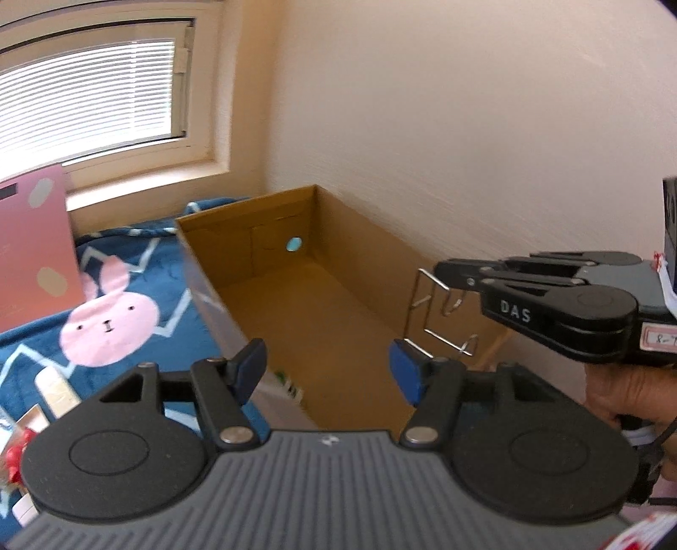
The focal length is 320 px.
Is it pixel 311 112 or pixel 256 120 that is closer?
pixel 311 112

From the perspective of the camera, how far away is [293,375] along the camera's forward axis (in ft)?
1.14

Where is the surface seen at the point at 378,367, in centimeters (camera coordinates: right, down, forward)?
(6.0, 12.3, 37.1)

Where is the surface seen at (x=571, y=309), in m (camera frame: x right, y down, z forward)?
(0.094, 0.016, 0.096)

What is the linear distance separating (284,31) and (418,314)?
52.6 cm

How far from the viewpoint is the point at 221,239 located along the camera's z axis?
0.39 m

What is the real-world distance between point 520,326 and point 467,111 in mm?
274

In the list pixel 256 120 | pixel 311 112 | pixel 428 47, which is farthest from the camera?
pixel 256 120

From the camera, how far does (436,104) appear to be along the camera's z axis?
0.32 meters

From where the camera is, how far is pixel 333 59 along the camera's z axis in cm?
40.0

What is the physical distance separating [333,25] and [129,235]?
47.3 cm

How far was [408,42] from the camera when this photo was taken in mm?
307

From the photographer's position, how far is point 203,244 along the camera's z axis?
14.93 inches

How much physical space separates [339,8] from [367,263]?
1.276 ft

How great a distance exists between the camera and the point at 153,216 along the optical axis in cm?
50.9

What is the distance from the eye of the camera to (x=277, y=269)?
1.600ft

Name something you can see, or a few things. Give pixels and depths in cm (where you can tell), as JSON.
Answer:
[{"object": "wall", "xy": [465, 127], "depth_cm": 30.3}, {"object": "blue rabbit-print blanket", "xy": [127, 288], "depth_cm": 41.0}, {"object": "open cardboard box", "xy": [313, 321], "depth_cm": 41.9}, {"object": "bent wire rack", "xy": [436, 313]}]

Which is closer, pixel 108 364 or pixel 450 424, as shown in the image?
pixel 450 424
